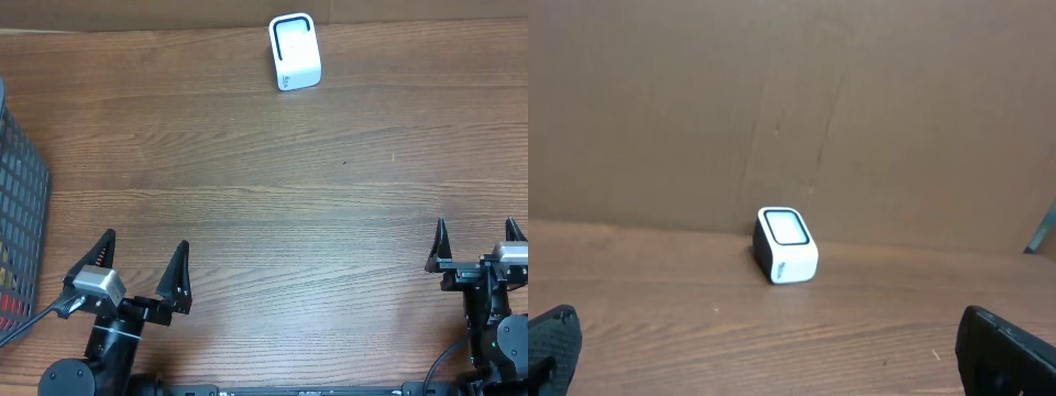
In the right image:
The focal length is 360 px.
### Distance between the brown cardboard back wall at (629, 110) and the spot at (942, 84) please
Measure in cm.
59.8 cm.

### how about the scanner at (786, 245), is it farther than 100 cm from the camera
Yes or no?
No.

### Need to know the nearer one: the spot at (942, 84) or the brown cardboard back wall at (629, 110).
The brown cardboard back wall at (629, 110).

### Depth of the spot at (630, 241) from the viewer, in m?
0.615 m.

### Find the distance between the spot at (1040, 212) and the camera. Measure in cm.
99.1 cm.

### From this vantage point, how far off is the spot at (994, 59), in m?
0.746 m.

